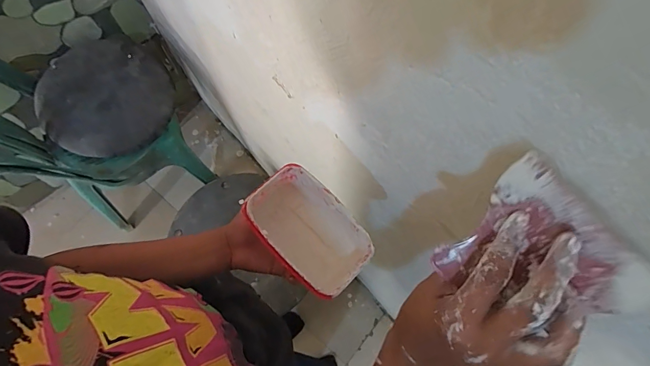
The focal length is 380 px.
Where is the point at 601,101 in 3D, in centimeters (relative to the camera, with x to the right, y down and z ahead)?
(15.6, -4.6, 21.2)

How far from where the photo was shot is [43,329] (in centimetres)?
22.9

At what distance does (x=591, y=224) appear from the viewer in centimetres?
25.3

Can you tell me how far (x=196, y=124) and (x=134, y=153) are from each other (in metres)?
0.628

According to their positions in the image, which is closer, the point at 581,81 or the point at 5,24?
the point at 581,81

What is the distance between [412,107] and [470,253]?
0.157 meters

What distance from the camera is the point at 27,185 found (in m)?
1.410

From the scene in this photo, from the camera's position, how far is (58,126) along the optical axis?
3.438 ft

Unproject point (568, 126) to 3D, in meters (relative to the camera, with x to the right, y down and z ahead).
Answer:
(0.156, -0.036, 0.242)

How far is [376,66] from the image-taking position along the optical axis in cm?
37.2

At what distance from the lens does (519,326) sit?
240 mm

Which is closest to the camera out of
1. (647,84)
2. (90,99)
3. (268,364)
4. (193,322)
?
(647,84)

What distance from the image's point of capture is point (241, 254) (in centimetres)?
52.6

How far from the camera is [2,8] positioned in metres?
0.942

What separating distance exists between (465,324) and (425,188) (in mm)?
240

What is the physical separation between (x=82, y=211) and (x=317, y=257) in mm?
1421

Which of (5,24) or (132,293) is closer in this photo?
(132,293)

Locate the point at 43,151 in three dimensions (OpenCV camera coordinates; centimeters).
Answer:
(-80.4, -9.0, 107.1)

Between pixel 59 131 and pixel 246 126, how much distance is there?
1.739 feet

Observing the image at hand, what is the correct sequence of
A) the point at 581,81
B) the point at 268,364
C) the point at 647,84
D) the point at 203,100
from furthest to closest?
the point at 203,100 → the point at 268,364 → the point at 581,81 → the point at 647,84

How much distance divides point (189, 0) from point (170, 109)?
38.9 centimetres

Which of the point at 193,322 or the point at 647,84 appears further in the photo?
the point at 193,322

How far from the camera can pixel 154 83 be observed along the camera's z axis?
42.26 inches
